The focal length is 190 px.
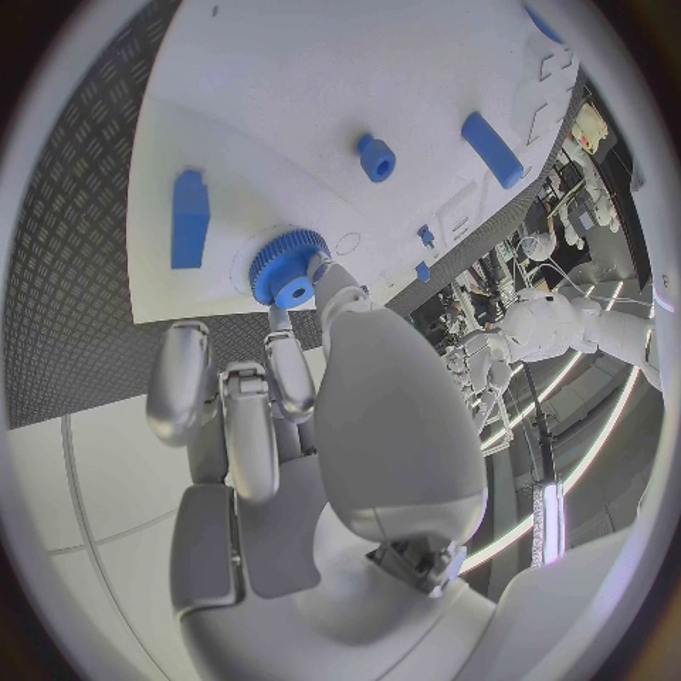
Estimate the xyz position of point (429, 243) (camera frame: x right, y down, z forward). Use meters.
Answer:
(0.104, -0.086, 0.186)

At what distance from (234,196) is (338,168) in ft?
0.17

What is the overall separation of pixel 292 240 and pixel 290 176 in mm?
38

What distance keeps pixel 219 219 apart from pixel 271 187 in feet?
0.09

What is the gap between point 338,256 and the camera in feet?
0.52

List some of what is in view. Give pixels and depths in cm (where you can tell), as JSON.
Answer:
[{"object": "blue block", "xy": [192, 216], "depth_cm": 4.4}, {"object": "blue gear", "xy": [290, 268]}]

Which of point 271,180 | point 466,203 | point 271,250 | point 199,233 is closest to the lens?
point 199,233

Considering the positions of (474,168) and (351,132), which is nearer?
(351,132)

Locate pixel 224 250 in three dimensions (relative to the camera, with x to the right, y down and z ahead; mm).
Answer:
(-62, -41, 94)

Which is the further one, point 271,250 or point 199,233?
point 271,250

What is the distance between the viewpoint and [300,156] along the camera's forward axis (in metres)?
0.07

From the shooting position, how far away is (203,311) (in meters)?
0.13

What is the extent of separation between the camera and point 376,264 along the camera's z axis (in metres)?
0.21

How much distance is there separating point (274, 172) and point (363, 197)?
0.06 metres

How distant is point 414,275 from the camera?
32.9cm

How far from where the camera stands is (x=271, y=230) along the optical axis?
3.98 inches

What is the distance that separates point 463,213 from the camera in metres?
0.18

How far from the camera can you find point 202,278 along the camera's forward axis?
0.10m
